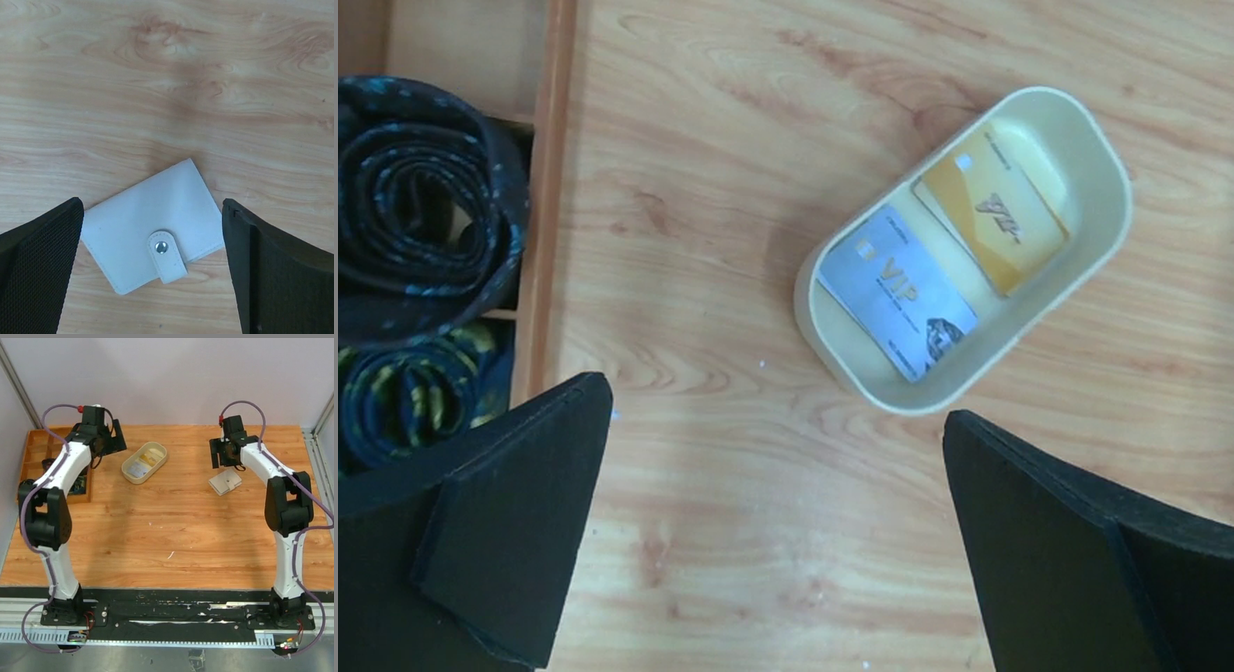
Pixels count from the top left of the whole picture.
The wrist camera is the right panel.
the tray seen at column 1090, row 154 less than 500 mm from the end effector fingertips yep
